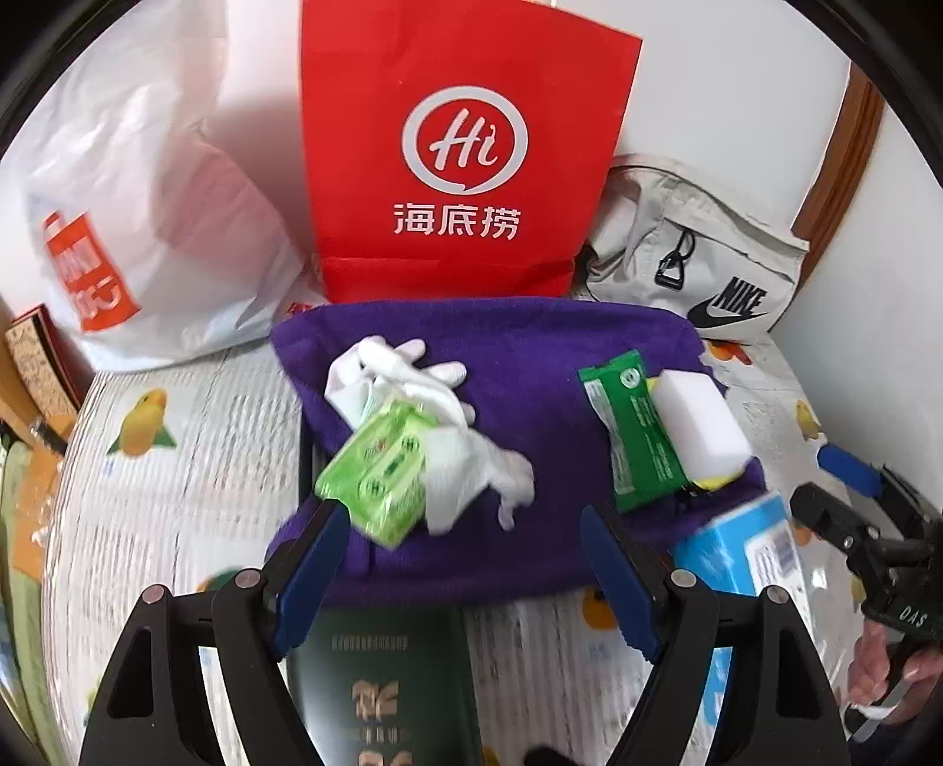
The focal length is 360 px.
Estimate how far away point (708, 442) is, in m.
0.20
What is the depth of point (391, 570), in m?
0.19
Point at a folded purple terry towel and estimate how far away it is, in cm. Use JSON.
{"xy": [530, 366], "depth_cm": 29.1}
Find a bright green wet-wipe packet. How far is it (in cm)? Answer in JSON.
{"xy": [380, 465], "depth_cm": 18.0}
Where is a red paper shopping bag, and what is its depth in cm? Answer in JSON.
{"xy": [460, 154], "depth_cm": 20.4}
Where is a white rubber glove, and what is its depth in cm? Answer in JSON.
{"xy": [401, 366], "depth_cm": 21.5}
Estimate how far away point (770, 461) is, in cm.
27.9
